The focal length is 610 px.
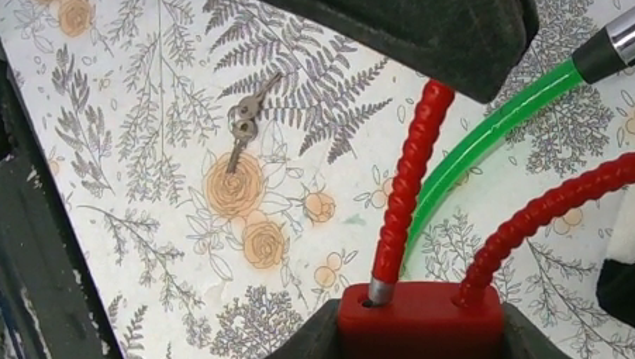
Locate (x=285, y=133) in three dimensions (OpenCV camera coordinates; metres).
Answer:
(-0.017, -0.026, 0.362)

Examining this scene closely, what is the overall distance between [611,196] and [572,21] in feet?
0.304

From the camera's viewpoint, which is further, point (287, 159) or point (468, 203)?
point (287, 159)

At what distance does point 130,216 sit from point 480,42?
34.2 centimetres

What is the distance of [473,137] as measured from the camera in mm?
293

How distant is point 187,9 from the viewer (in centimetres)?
40.9

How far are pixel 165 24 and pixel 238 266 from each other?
164 millimetres

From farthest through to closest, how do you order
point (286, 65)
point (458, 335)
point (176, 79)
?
point (176, 79) → point (286, 65) → point (458, 335)

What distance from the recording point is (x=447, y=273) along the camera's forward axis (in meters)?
0.306

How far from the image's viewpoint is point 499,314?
0.118 m

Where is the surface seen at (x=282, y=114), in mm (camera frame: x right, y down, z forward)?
(-18, -37, 365)

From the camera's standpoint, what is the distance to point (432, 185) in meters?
0.303

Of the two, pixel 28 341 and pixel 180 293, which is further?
pixel 28 341

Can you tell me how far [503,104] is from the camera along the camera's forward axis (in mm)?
287

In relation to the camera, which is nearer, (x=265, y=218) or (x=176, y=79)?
(x=265, y=218)

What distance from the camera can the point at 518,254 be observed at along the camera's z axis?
0.955 ft

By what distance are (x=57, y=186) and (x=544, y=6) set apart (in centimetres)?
32.2

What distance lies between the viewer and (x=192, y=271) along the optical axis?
1.224ft

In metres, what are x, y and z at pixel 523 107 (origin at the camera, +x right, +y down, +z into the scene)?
(0.097, -0.034, 0.279)

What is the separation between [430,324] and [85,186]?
347 millimetres

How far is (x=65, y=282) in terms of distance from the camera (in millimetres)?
412

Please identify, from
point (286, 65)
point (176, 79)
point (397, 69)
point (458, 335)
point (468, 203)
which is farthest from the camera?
point (176, 79)

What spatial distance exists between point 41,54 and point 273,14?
177mm
